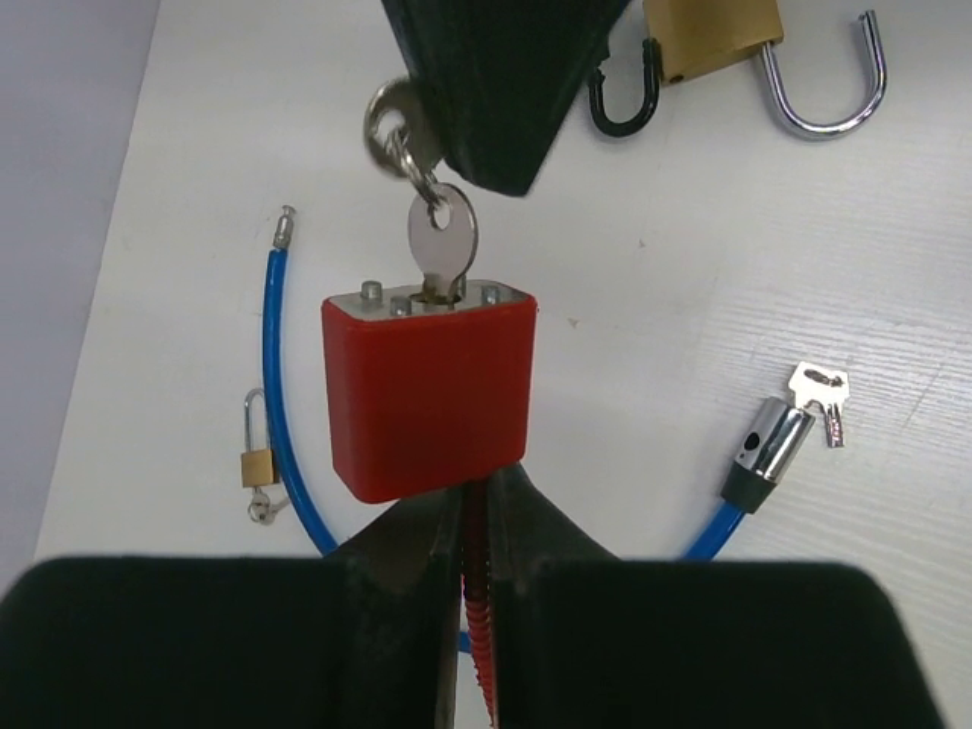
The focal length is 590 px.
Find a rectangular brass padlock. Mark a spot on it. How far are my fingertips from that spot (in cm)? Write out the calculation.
Where the fingertips would meet: pixel (473, 447), depth ≈ 14.9 cm
Rectangular brass padlock: pixel (706, 37), depth ≈ 32.8 cm
Ahead = object depth - fingertip depth = 32.8 - 14.9 = 17.9 cm
Right of the fingertips ≈ 12.6 cm
Down from the fingertips ≈ -20.8 cm
Distance = √(ahead² + right² + down²) = √(17.9² + 12.6² + (-20.8)²) = 30.2 cm
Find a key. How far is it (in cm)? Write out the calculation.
Position in the image: (444, 246)
Edges: (443, 184), (443, 302)
Apparent span = 302 - 184 = 118 px
Physical span ≈ 1.8 cm
Distance from the camera = focal length × physical span / apparent span = 590 × 1.8 / 118 = 9.0 cm
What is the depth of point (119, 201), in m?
0.516
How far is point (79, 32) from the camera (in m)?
0.462
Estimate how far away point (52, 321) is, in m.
0.497
